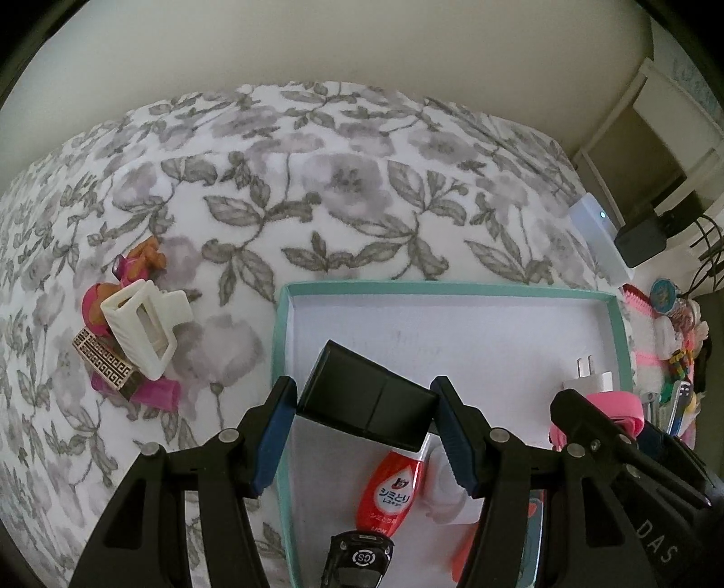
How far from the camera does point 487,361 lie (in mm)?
175

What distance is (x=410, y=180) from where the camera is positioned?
0.211 meters

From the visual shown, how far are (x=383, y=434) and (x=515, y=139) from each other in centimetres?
39.4

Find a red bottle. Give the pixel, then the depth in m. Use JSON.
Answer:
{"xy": [392, 493], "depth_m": 0.123}

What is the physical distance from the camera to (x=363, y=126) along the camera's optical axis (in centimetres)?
24.0

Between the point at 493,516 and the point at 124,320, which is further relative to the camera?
the point at 124,320

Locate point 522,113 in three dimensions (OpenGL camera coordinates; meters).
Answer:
(0.270, 0.329, -0.317)

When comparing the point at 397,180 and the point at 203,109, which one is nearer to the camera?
the point at 397,180

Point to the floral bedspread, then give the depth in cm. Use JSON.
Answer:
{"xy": [344, 181], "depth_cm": 20.7}

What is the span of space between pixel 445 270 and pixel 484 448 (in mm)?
147

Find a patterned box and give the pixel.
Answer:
(104, 362)

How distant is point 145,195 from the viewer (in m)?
0.182

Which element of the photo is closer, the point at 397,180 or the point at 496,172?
the point at 397,180

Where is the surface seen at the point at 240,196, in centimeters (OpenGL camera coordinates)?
(-9.7, 9.1, -19.5)

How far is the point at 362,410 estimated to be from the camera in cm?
9.6

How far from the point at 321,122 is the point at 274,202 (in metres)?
0.118

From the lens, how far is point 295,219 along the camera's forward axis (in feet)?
0.629

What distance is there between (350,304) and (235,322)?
74 mm

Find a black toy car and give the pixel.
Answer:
(357, 558)

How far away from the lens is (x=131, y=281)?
139 millimetres

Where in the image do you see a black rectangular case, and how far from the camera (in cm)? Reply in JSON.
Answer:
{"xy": [357, 392], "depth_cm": 9.7}

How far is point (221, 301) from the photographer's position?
0.167 m
